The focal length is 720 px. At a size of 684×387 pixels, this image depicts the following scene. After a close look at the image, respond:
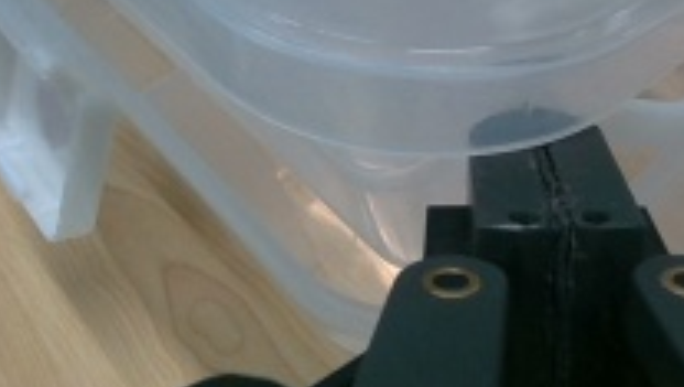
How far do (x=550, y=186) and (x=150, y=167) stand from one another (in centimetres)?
23.3

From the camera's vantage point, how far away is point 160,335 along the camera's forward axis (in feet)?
0.826

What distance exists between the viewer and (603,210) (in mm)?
79

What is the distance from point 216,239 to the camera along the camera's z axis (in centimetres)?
26.8

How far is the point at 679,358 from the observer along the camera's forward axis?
0.191 ft

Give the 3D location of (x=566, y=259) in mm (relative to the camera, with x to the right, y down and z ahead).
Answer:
(25, 7, 78)

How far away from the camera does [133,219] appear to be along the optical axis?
0.283 metres

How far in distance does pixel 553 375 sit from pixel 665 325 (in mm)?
21

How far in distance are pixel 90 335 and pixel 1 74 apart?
0.088 m

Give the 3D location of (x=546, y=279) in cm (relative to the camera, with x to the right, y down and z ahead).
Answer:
(2.3, 1.0, 8.0)

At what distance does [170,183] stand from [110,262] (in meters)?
0.036

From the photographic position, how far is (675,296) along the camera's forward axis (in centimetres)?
6.5

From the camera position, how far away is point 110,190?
0.963 ft

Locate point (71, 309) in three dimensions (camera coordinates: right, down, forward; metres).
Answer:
(-0.089, 0.038, 0.266)

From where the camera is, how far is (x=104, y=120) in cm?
19.9

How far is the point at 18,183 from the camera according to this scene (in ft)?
0.760
